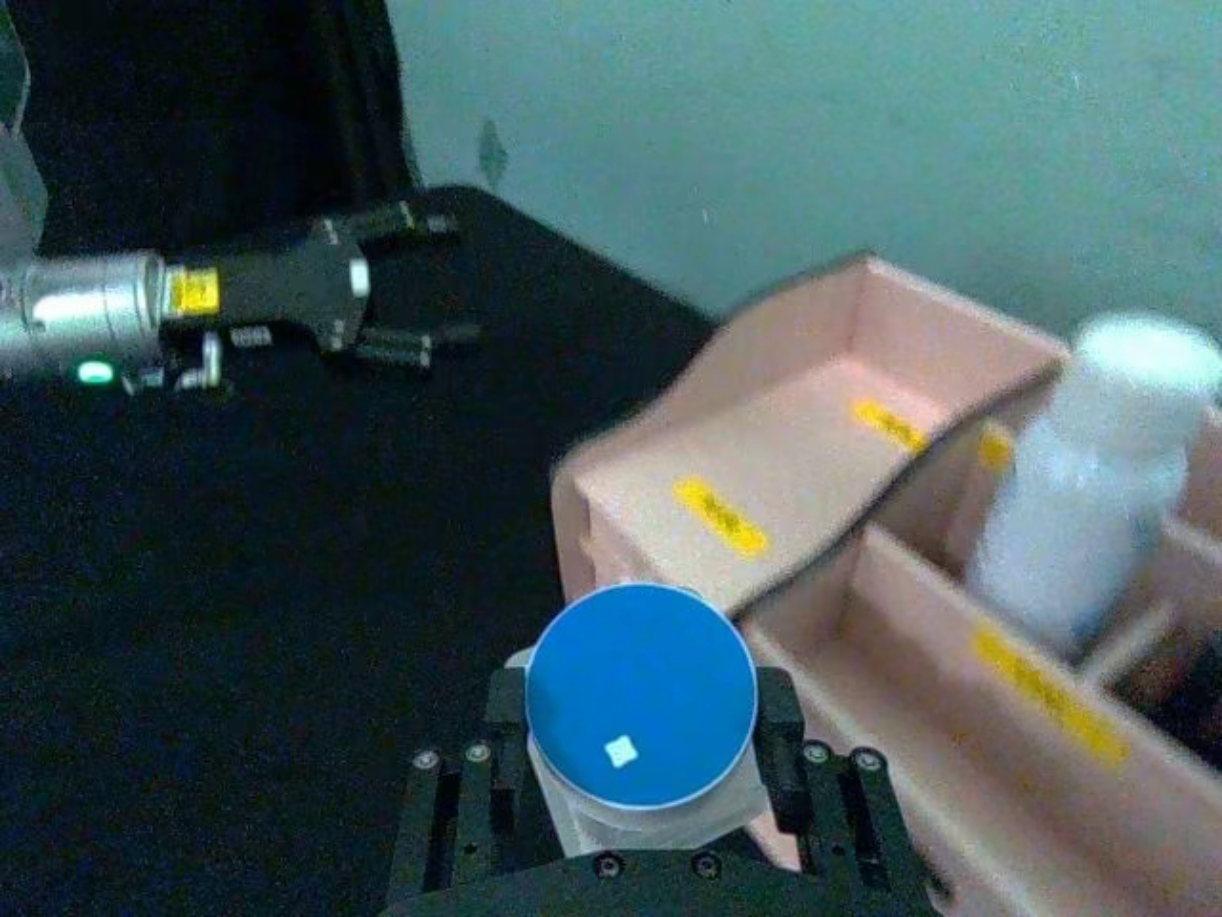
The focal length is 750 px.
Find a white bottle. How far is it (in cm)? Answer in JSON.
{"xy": [1100, 459], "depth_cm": 20.4}
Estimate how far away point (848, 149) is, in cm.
44.2
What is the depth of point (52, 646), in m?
0.374
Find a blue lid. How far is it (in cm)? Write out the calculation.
Pixel: (638, 677)
Opposite edges: (526, 697), (755, 697)
Apparent span = 755 - 526 = 229 px
Real span ≈ 4.6 cm
Depth = focal length * real span / apparent span = 750 * 4.6 / 229 = 15.1 cm
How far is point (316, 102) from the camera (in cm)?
88.2
